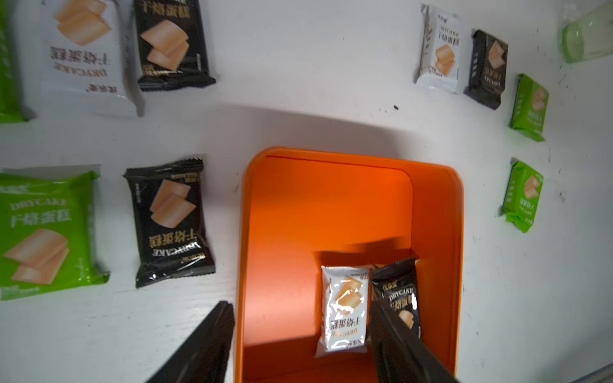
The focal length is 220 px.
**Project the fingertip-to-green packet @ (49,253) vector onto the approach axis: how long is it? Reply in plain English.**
Around 4.2 cm to go.

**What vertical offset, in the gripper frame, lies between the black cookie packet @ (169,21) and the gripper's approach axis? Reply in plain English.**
11.8 cm up in the wrist view.

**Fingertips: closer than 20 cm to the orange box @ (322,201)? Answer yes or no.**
Yes

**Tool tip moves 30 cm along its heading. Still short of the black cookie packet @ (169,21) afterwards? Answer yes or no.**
No

